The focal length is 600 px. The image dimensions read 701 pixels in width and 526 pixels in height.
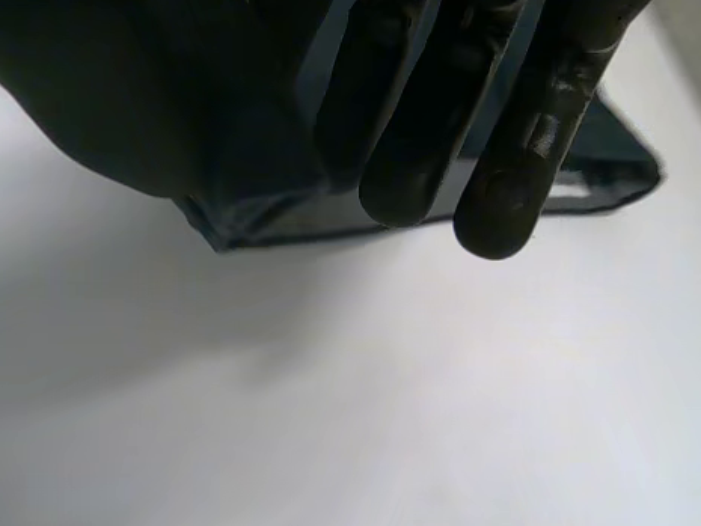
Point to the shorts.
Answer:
(134,80)

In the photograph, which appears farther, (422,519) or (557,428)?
(557,428)

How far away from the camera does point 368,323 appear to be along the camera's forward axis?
22.9cm

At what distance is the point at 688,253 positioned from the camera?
45.4 centimetres

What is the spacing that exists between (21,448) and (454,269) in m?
0.187

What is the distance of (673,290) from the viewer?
16.22 inches

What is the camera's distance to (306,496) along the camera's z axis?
0.618 feet

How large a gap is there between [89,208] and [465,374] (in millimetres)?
161

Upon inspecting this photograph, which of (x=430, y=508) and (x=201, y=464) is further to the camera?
(x=430, y=508)

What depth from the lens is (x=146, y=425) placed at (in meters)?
0.165

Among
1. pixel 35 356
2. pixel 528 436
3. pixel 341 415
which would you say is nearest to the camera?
pixel 35 356

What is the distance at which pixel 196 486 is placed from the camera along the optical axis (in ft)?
0.550

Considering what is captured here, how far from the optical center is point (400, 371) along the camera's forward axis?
0.230m

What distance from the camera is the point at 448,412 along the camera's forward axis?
9.43 inches

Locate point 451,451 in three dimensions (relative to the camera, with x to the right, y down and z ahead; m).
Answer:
(0.038, 0.072, 0.234)

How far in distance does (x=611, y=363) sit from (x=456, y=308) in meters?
0.118

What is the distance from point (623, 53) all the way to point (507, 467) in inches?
17.06

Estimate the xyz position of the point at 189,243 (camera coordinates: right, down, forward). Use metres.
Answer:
(-0.053, -0.006, 0.193)
